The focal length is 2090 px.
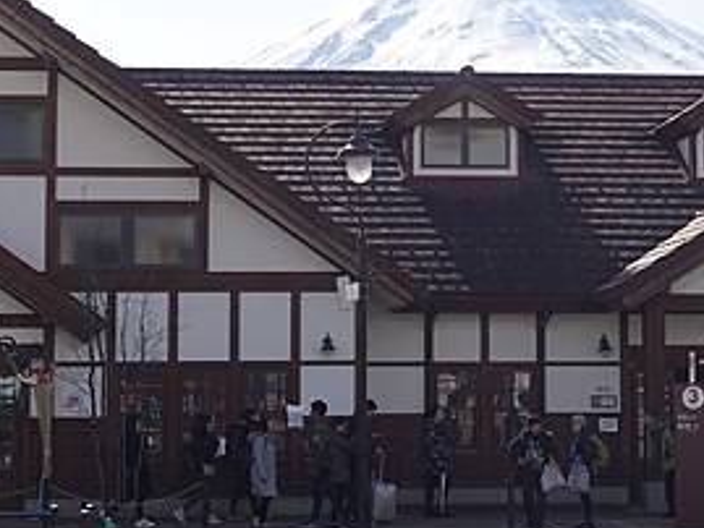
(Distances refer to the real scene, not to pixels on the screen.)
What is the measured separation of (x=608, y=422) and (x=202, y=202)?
7161 mm

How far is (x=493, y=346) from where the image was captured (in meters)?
32.5

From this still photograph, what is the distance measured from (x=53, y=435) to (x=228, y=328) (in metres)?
3.00

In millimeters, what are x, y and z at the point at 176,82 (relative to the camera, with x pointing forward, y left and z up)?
(36657, 3070, 3186)

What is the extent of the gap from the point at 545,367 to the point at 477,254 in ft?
6.78

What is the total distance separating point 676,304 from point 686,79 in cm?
821

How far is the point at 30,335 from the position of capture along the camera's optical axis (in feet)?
98.4

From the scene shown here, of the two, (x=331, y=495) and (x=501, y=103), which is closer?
(x=331, y=495)

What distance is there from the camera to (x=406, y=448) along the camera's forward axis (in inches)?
1269

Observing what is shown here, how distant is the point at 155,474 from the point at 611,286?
24.1ft

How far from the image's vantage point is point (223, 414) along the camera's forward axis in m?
31.3

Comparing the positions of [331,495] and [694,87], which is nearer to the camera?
[331,495]

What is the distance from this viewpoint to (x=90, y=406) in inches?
1185

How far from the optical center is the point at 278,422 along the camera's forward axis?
31.2 m

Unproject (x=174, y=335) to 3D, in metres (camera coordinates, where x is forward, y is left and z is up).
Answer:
(31.12, 2.63, -1.06)

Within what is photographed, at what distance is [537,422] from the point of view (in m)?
28.9

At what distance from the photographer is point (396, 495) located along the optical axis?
100ft

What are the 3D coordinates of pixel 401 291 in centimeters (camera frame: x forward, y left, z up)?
(3086, -73, -40)

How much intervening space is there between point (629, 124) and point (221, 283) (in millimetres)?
9010

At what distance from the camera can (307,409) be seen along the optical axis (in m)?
31.3

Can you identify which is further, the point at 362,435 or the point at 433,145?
the point at 433,145
